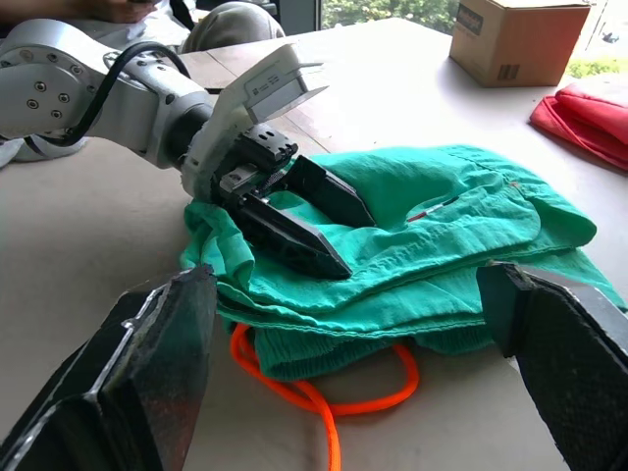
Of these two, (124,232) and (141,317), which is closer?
(141,317)

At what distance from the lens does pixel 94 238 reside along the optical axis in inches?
11.02

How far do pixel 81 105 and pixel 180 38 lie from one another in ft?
2.227

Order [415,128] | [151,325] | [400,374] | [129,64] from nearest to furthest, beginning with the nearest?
[151,325] < [400,374] < [129,64] < [415,128]

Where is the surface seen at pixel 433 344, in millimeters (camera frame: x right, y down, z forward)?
(59, 56, 194)

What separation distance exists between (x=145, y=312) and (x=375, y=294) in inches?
5.61

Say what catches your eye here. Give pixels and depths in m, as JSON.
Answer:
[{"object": "drawstring", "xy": [327, 408], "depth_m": 0.176}]

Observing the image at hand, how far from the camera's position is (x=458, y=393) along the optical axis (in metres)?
0.179

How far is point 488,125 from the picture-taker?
0.403 metres

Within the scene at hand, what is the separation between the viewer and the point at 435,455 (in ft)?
0.530

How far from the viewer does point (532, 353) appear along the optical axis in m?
0.080

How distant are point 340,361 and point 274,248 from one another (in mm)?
71

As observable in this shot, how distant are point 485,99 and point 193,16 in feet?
2.364

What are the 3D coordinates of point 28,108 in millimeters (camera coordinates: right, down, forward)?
(-176, -77, 231)

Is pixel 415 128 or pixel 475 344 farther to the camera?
pixel 415 128

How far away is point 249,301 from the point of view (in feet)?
0.607

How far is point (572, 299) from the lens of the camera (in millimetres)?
70

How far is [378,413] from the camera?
17.6 cm
